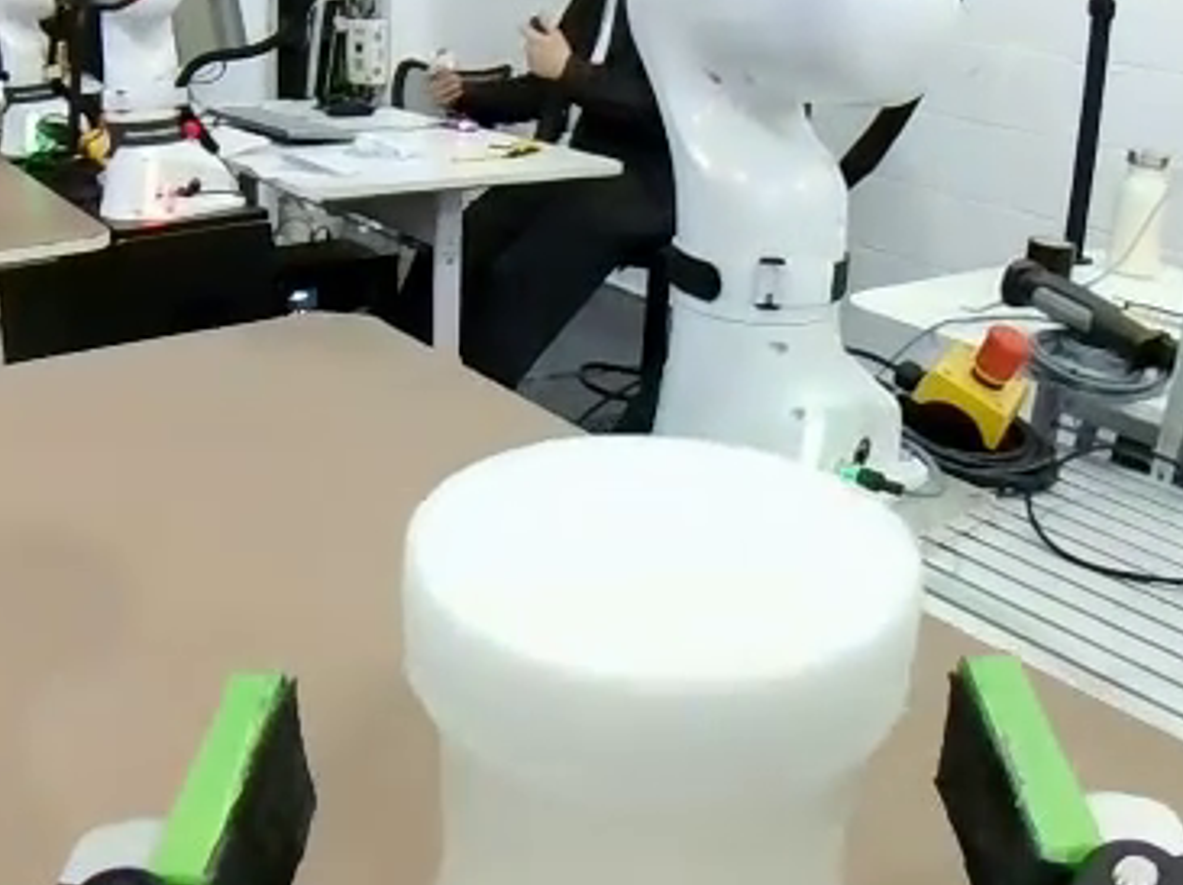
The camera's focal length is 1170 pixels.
1. Quick check: the cap at <664, 599> wider than 0.026 metres? Return a boolean.
true
